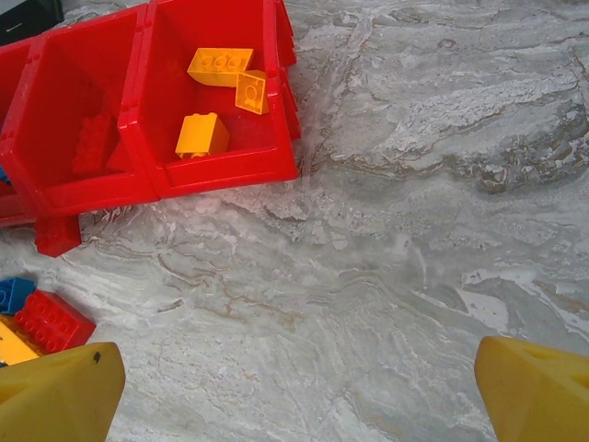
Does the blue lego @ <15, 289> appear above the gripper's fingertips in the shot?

yes

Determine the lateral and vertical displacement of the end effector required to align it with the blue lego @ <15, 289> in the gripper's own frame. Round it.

25 centimetres to the left and 12 centimetres down

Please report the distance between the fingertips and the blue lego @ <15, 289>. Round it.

34 centimetres

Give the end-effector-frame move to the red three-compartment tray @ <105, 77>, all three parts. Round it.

21 centimetres to the left, 5 centimetres up and 35 centimetres forward

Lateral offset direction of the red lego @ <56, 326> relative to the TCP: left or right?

left

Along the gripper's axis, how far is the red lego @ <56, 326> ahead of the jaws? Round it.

16 centimetres

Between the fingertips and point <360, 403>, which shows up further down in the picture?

point <360, 403>

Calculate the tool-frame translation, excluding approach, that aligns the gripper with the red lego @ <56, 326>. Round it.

20 centimetres to the left and 13 centimetres down

